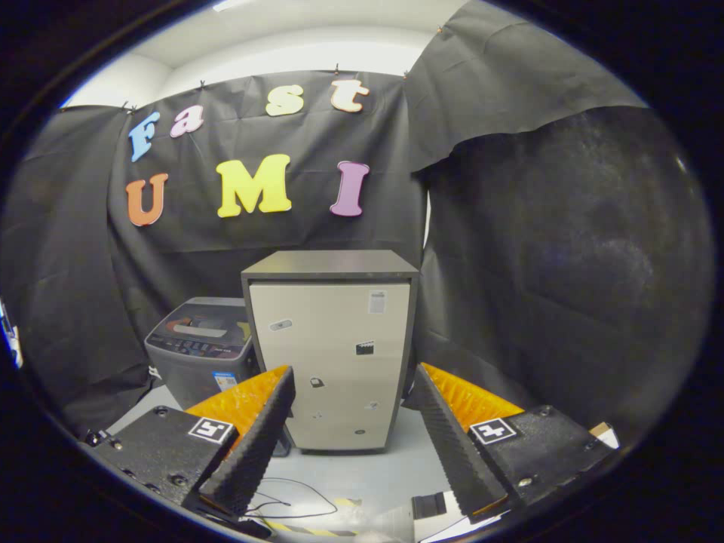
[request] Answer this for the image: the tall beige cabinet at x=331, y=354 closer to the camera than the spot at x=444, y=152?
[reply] yes
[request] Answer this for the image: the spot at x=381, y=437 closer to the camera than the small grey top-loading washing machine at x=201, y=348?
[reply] no
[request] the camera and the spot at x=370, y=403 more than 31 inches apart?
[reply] no
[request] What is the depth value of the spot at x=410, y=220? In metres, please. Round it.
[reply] 1.06 metres
